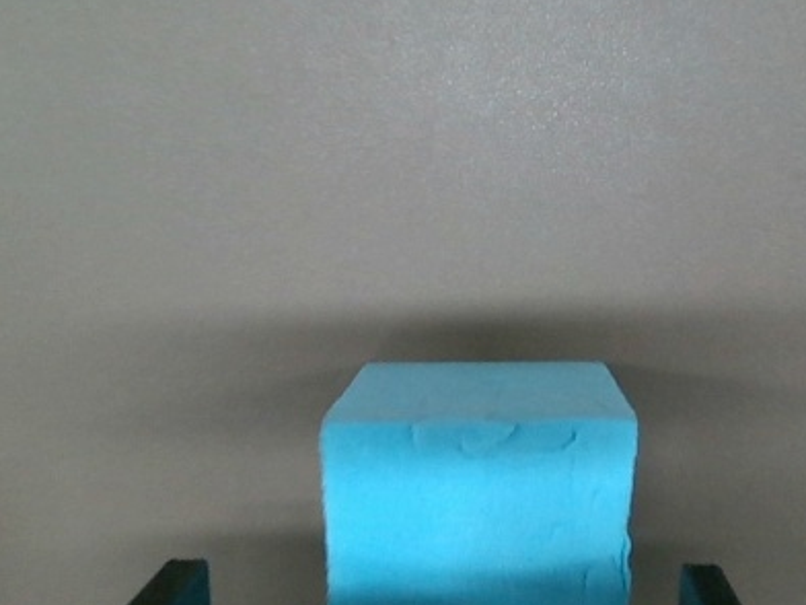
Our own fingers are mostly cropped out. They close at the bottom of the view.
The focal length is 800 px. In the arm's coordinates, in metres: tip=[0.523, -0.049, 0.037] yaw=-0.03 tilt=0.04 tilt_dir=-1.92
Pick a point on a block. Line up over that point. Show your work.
Block: at (475, 478)
Going straight down, the gripper lands at: (447, 582)
Offset right in the image: about 0.007 m
Offset up in the image: about 0.028 m
Image right, in the arm's axes = (cos(yaw), sin(yaw)) = (cos(-0.03), sin(-0.03)) = (1.000, -0.030)
Image up, in the arm's axes = (-sin(yaw), cos(yaw)) = (0.030, 1.000)
Move = offset right * image right + offset up * image up = 0.007 * (1.000, -0.030) + 0.028 * (0.030, 1.000) = (0.008, 0.028) m
New position = tip + move = (0.523, -0.049) + (0.008, 0.028) = (0.531, -0.021) m
Distance to move = sqrt(0.008^2 + 0.028^2) = 0.029 m
Lined up before moving (within 0.02 m)? 0.029 >= 0.02, so no
